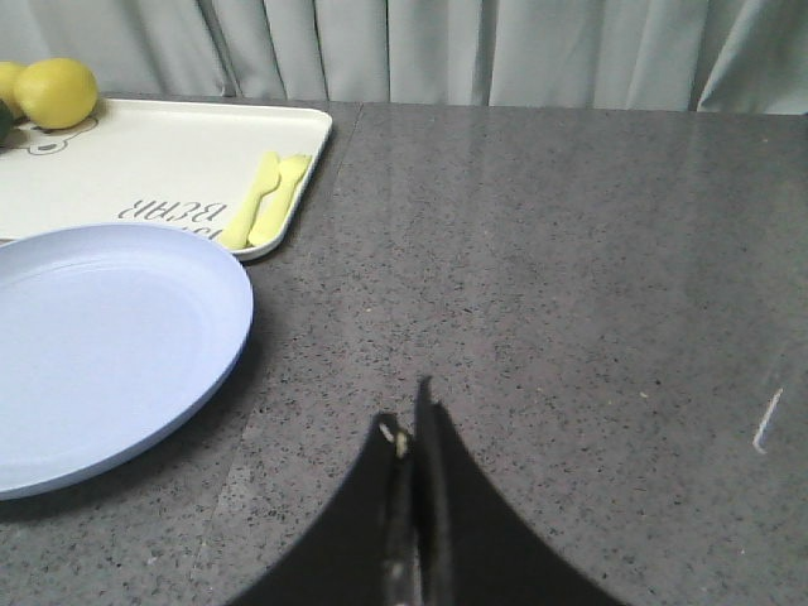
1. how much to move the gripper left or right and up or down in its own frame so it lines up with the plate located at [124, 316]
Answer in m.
Move the gripper 0.189 meters left and 0.093 meters down.
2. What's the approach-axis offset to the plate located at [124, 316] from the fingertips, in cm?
28.5 centimeters or so.
